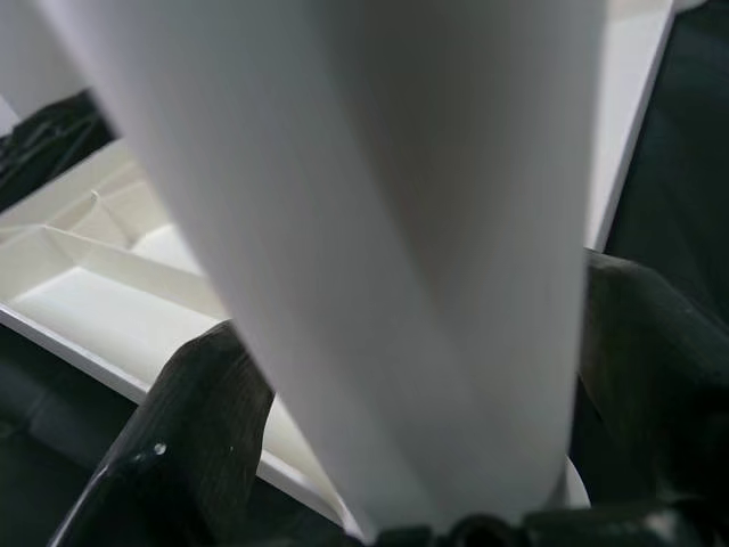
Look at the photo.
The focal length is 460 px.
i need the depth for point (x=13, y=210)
about 25.4 centimetres
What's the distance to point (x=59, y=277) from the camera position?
about 27.8 centimetres
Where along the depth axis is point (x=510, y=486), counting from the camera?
about 7.0 centimetres
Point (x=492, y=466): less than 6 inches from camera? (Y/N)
Y
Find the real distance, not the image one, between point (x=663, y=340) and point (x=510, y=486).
about 3.1 centimetres
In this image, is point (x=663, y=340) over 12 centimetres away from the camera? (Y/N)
N
